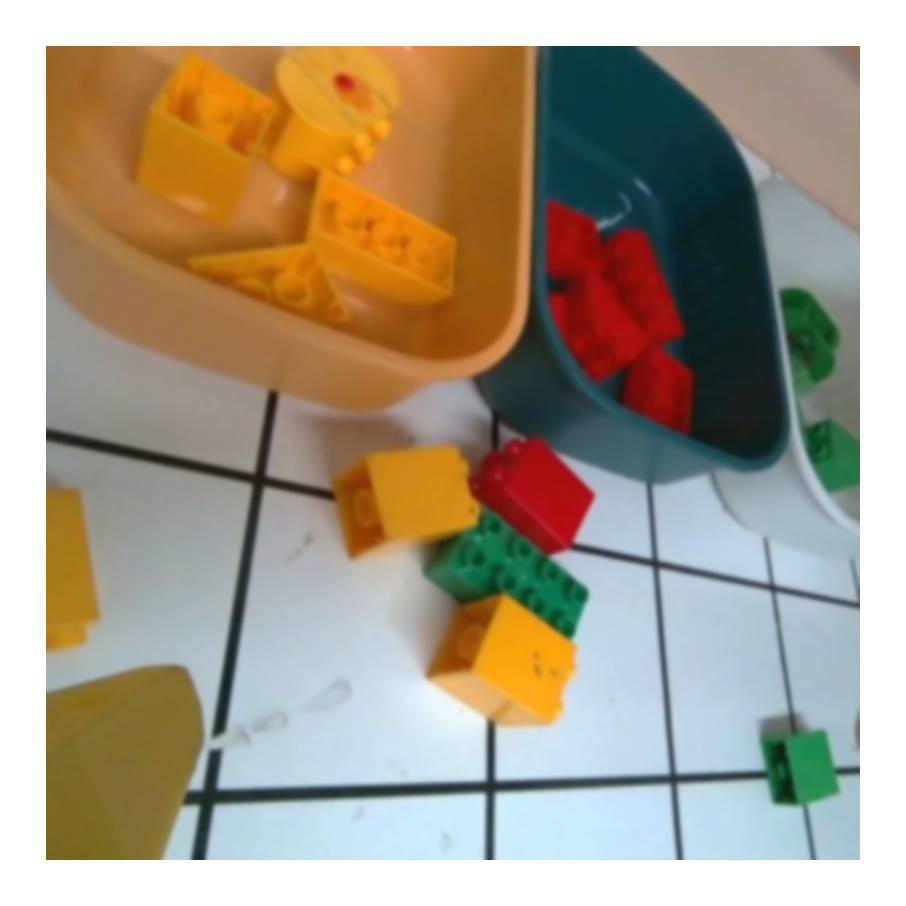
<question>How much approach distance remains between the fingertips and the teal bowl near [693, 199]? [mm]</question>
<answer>approximately 391 mm</answer>
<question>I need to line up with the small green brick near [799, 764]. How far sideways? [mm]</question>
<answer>right: 139 mm</answer>
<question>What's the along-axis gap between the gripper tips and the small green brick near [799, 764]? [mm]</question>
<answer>approximately 164 mm</answer>
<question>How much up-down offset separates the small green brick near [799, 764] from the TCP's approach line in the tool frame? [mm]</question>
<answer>down: 215 mm</answer>
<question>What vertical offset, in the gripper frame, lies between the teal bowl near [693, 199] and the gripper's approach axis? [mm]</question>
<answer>up: 30 mm</answer>
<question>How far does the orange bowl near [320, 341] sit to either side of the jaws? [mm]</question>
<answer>left: 59 mm</answer>
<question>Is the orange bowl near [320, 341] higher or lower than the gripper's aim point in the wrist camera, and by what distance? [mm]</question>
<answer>up: 16 mm</answer>
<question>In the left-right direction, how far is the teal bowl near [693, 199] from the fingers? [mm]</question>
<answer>right: 108 mm</answer>
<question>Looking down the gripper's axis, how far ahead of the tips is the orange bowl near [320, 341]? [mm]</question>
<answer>approximately 118 mm</answer>
